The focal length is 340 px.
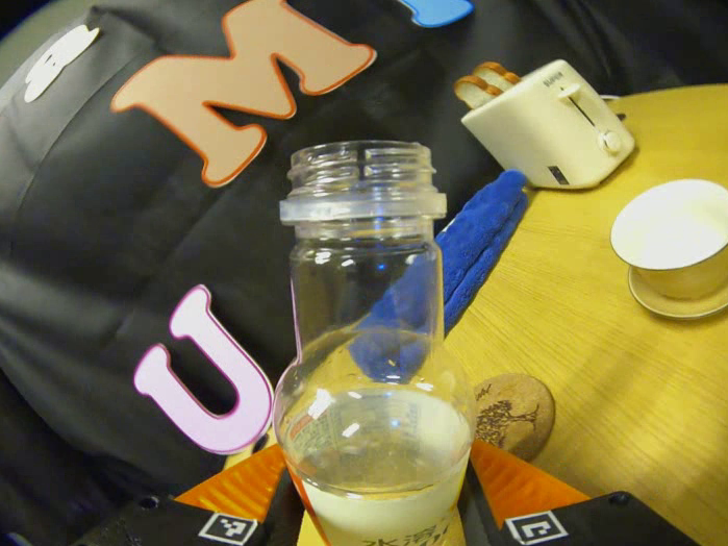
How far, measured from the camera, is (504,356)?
228 millimetres

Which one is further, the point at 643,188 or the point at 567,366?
the point at 643,188

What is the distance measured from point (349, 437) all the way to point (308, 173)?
74 mm

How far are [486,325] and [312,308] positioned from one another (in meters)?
0.240

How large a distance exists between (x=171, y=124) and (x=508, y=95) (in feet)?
1.529

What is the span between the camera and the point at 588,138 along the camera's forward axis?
25.8 centimetres

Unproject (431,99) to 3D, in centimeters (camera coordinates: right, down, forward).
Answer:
(10.2, -31.7, 45.9)

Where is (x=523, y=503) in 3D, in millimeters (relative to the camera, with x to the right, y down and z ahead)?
(46, 76, 67)

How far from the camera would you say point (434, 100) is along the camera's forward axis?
46.0 cm

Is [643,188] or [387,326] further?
[643,188]

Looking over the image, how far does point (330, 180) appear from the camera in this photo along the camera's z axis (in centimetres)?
7.5

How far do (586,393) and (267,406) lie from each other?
1.493 feet

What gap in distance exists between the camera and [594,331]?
0.181m

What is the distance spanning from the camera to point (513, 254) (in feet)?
1.129

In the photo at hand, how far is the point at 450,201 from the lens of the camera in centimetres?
51.1

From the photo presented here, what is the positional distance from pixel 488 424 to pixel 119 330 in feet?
2.018

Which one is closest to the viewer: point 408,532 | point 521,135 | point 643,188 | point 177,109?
point 408,532

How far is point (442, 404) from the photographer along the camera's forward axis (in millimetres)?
78

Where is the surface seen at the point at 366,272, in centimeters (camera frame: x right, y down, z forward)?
(0.0, 0.0, 7.4)

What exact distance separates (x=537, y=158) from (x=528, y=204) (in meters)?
0.094

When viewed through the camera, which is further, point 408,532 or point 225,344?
point 225,344

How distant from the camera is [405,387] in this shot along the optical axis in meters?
0.077

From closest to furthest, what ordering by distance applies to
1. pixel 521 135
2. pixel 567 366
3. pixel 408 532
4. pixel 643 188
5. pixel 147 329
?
1. pixel 408 532
2. pixel 567 366
3. pixel 643 188
4. pixel 521 135
5. pixel 147 329
